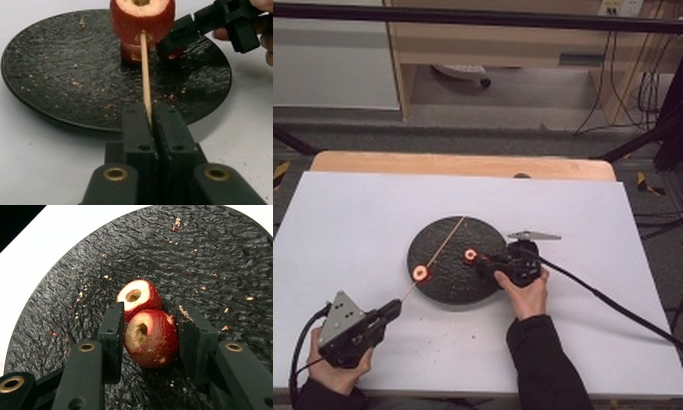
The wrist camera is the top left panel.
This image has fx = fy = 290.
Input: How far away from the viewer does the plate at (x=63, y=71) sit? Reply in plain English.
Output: The depth is 26.5 centimeters.
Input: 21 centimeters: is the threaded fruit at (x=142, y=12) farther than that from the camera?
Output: no
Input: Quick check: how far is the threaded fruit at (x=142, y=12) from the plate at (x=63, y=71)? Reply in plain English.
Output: approx 13.1 centimeters
